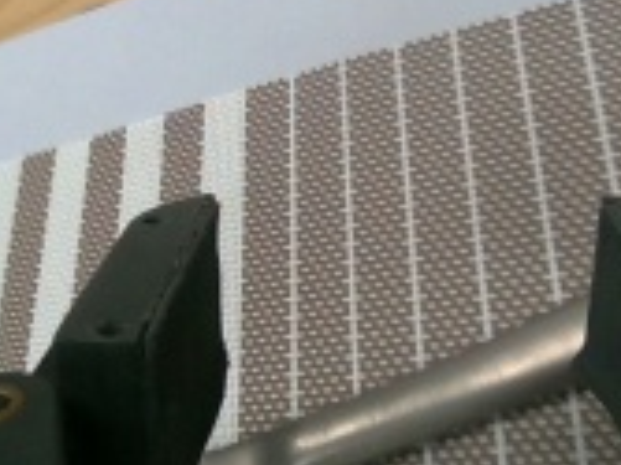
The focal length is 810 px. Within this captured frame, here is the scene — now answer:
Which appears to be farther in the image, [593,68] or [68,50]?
[68,50]

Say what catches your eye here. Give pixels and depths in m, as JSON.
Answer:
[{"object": "knife", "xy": [496, 373], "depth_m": 0.134}, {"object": "striped placemat", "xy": [444, 139], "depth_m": 0.164}]

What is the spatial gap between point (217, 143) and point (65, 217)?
0.045m

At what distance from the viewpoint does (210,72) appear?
0.200 meters

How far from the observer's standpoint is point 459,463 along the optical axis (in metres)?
0.138

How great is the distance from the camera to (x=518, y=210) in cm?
15.1

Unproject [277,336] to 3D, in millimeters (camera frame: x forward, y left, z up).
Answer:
(163, 7, -21)

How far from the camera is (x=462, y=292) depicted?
0.490ft

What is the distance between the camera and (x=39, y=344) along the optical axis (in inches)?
7.49

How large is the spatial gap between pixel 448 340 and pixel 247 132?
7.1 centimetres

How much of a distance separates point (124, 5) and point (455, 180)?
0.386ft

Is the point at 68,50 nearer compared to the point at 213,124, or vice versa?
the point at 213,124

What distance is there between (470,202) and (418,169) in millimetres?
14

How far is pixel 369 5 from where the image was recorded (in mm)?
186

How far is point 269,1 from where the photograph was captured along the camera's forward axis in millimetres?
201

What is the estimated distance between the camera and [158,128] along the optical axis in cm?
20.1

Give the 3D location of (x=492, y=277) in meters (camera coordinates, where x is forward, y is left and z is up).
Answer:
(0.148, -0.034, -0.008)

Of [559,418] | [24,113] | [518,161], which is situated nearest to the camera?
[559,418]
